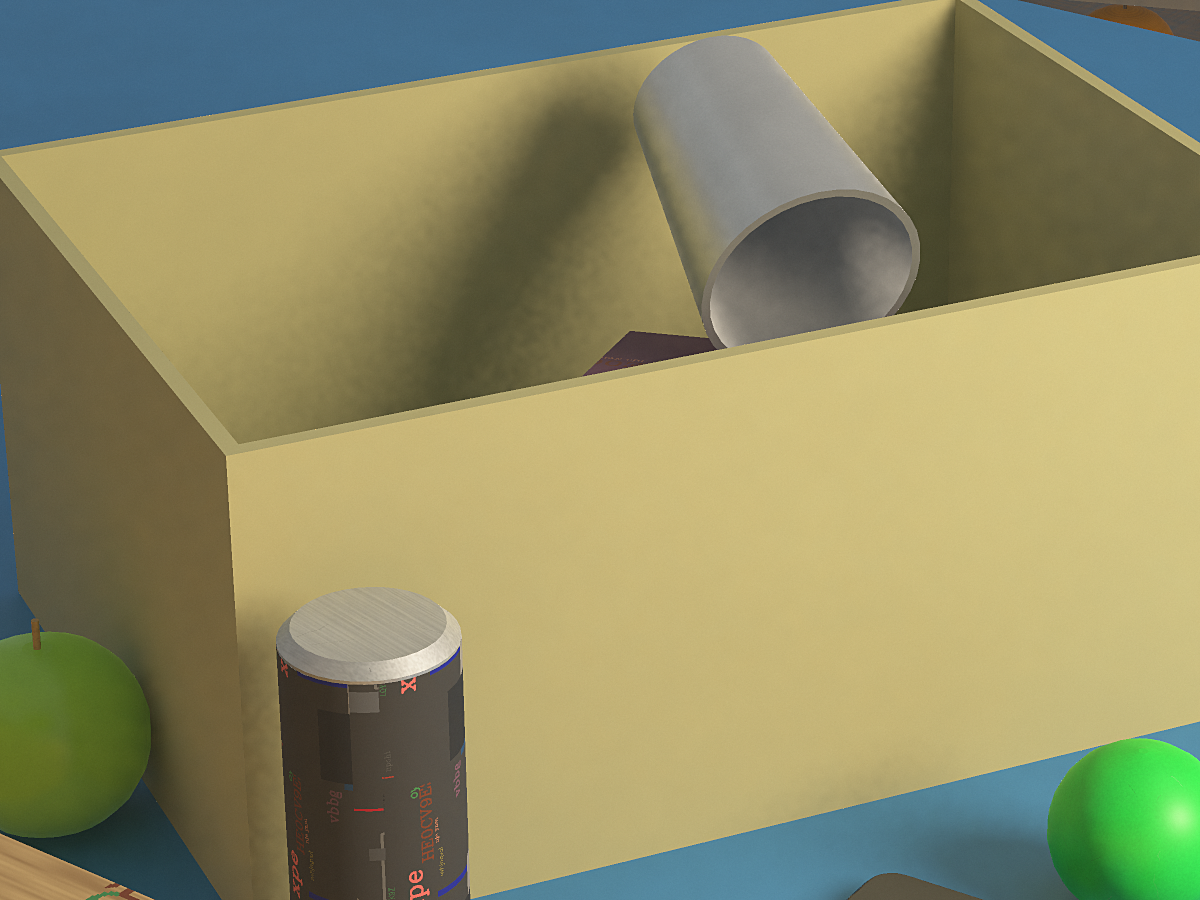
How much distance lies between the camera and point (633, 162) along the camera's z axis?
149.1 centimetres

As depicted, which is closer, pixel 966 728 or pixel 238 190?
pixel 966 728

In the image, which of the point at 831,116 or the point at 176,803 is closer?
the point at 176,803

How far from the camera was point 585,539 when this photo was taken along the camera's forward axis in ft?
4.065

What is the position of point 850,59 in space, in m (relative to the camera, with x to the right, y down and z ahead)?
(0.093, -0.145, 1.511)

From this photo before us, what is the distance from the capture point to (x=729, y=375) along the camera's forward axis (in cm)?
123.6

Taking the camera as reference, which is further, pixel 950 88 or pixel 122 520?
pixel 950 88

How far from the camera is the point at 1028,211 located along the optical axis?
149.7 centimetres

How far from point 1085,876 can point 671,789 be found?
0.138 meters

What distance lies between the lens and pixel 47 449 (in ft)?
4.533

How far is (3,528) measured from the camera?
151.1cm

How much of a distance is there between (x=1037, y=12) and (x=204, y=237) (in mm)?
681

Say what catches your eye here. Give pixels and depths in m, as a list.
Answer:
- cup [757,167]: 1.354 m

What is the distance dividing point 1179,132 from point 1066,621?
0.183 metres

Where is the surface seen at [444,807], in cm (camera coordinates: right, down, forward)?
(-4.5, 10.3, 116.6)

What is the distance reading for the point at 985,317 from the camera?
4.154ft

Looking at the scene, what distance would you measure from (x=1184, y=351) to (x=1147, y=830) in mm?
168

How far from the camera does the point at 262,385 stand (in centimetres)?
146.5
